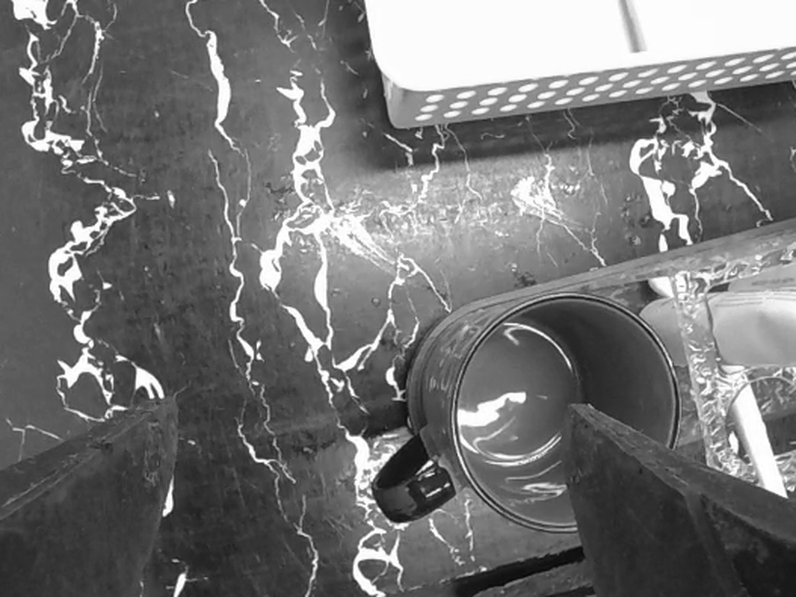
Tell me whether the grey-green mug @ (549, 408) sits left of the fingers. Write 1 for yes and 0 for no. 0
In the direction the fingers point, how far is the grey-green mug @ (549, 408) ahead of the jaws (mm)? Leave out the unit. 97
